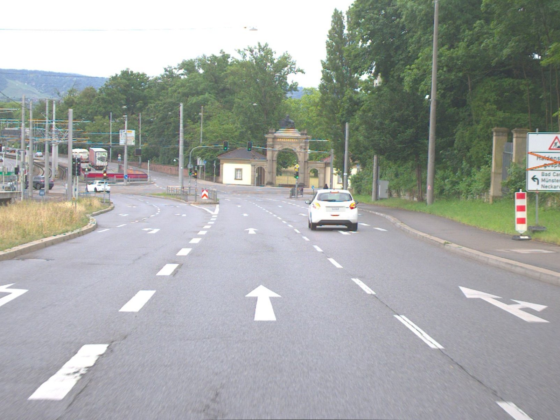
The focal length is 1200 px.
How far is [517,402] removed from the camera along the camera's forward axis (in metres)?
8.75

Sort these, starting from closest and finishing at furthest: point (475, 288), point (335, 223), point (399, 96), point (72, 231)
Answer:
point (475, 288), point (72, 231), point (335, 223), point (399, 96)

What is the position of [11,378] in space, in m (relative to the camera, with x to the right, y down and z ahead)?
(-2.17, 1.35, 9.69)

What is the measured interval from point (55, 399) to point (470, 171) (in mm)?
61444

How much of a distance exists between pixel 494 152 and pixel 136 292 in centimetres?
5425

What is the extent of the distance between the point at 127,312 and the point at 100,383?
5.28m

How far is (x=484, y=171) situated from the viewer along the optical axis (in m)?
68.3

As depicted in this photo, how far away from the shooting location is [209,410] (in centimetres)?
836

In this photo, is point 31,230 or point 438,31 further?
point 438,31

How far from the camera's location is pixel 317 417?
8.09 metres

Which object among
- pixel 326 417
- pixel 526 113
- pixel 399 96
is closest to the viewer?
pixel 326 417

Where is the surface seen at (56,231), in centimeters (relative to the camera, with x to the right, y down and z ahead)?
(-653, 61, 3506)

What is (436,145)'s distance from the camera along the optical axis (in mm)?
77839

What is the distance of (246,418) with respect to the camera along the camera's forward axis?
7947 mm

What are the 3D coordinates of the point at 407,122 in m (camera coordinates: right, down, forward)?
(8.21, -5.60, 77.39)

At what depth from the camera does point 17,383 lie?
939cm

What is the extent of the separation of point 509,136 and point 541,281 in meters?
39.8

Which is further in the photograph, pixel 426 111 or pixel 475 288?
pixel 426 111

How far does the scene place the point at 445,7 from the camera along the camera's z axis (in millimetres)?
72143

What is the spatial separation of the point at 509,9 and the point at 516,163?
7.96 meters

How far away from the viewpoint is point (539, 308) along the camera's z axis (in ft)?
51.3

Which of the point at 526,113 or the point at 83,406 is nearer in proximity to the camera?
the point at 83,406

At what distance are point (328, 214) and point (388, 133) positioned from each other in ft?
120
